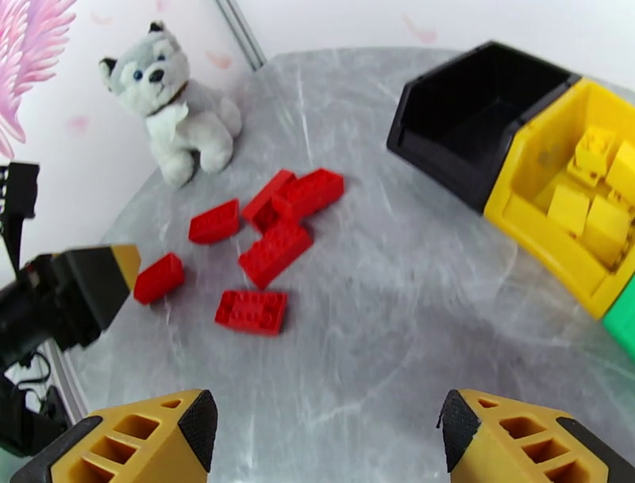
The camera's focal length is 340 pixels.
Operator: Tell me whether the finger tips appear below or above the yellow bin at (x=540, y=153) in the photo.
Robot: Below
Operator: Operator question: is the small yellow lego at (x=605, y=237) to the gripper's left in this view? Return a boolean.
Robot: False
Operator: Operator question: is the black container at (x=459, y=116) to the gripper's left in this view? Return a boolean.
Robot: False
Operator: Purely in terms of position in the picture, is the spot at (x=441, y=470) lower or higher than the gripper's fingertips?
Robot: Lower
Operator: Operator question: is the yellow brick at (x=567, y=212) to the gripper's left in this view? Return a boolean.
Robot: False
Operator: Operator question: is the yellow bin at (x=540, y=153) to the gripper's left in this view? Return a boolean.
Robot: False
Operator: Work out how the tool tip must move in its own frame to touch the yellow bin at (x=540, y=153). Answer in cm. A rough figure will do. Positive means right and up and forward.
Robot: 16, 5, 16
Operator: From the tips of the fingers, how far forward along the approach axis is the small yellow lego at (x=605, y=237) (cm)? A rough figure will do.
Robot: 10
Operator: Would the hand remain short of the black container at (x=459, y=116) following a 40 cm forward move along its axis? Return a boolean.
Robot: False
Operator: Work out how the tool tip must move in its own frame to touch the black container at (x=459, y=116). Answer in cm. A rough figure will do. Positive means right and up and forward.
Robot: 14, 6, 29
